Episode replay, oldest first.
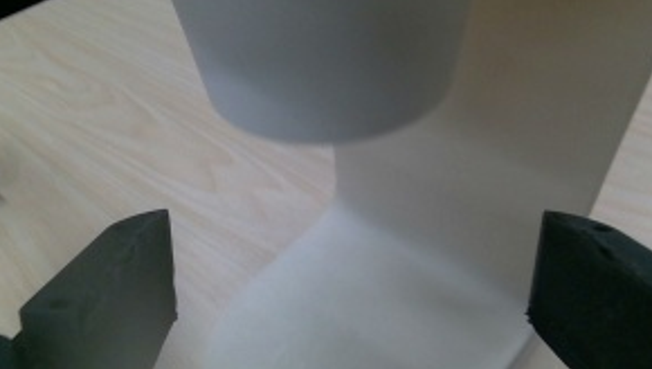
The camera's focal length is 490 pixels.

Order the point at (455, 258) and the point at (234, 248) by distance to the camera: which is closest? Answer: The point at (455, 258).
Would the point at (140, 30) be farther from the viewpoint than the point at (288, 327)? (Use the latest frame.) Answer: Yep.
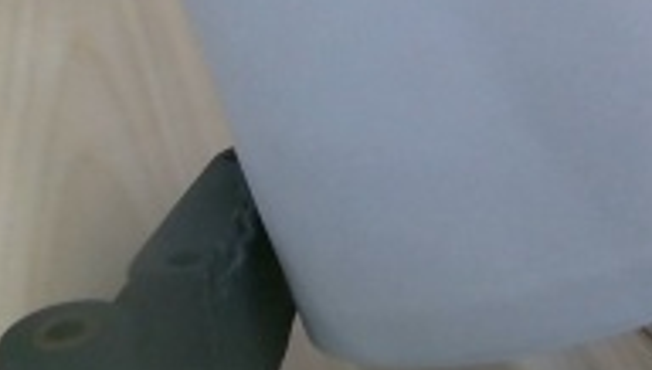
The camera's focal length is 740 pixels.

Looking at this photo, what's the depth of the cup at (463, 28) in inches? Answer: About 2.0 in.
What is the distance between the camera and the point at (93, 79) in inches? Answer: About 7.3 in.
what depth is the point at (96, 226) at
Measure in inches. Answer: About 6.1 in.
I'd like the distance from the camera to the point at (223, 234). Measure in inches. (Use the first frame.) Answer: About 9.5 in.
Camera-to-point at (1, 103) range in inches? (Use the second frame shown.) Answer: About 7.1 in.
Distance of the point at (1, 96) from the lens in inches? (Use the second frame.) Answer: About 7.2 in.
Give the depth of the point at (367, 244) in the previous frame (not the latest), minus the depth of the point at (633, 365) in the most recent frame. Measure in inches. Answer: 3.5 in.
